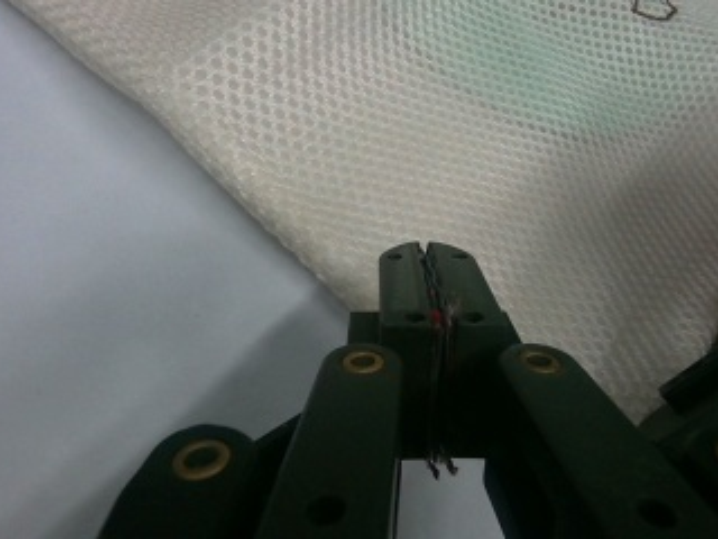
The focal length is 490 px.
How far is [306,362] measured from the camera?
119 mm

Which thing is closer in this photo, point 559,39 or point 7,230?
point 7,230

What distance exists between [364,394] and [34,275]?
0.096 meters

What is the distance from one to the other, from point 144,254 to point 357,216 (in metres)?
0.056

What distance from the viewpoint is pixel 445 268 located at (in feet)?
0.287

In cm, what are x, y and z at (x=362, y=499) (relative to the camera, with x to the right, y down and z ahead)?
(0.0, 2.2, 4.5)

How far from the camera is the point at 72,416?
105mm

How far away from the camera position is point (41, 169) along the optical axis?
12.8 cm

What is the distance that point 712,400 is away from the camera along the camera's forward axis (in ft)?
0.344

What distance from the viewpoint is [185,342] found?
116mm

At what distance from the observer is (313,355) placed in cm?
12.0

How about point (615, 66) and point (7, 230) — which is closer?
point (7, 230)

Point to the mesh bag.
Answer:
(530, 135)

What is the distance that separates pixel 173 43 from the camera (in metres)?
0.136

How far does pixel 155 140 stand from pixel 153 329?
5.6 centimetres

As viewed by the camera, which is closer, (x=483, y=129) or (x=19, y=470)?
(x=19, y=470)

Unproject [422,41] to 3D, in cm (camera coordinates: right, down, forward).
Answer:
(2.2, -7.7, 16.4)

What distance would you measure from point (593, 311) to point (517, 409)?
9.3cm
